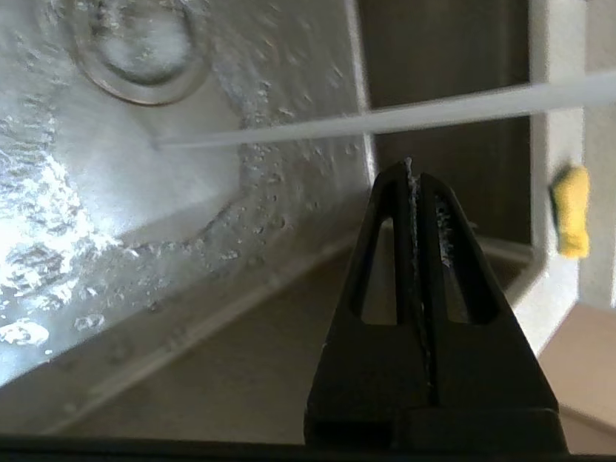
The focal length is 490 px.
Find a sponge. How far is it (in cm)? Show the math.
Location: (570, 211)
Edge pixels: (570, 168), (570, 258)
Apparent size = 258 - 168 = 90 px
Real size ≈ 9.8 cm
Distance = focal length * real size / apparent size = 490 * 9.8 / 90 = 53.4 cm
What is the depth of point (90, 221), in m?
0.397
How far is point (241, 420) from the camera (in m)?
0.365
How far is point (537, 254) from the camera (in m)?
0.523
